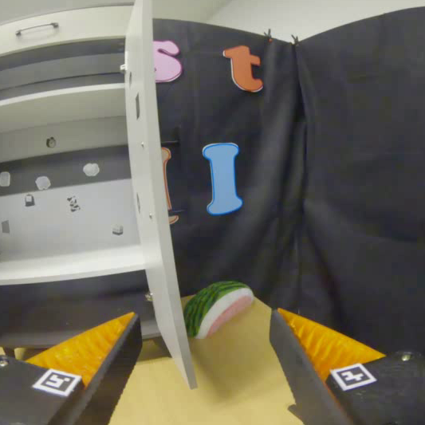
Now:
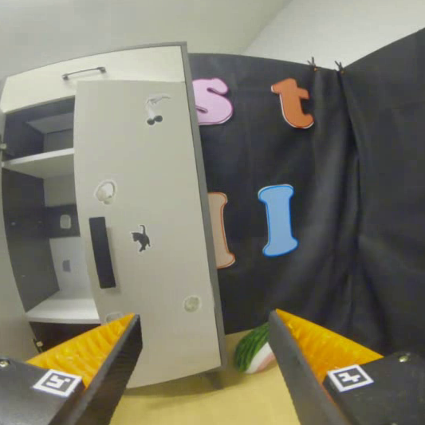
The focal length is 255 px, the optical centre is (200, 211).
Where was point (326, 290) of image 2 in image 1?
[273, 254]
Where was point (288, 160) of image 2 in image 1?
[234, 120]
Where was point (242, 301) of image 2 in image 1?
[188, 263]
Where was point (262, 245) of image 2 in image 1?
[206, 203]
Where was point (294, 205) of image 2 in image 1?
[239, 164]
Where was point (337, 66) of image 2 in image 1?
[293, 39]
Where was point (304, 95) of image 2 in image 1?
[255, 61]
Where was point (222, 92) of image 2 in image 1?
[173, 53]
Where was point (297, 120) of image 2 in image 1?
[247, 84]
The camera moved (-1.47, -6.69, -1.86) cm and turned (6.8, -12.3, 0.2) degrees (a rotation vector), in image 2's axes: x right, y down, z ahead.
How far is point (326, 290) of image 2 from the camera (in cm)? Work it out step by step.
Same point in image 1: (273, 254)
Lens distortion: too large to triangulate
Depth ~ 107.4 cm
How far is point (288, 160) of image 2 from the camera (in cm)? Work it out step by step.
Same point in image 1: (234, 120)
Lens distortion: too large to triangulate
Depth ~ 101.0 cm
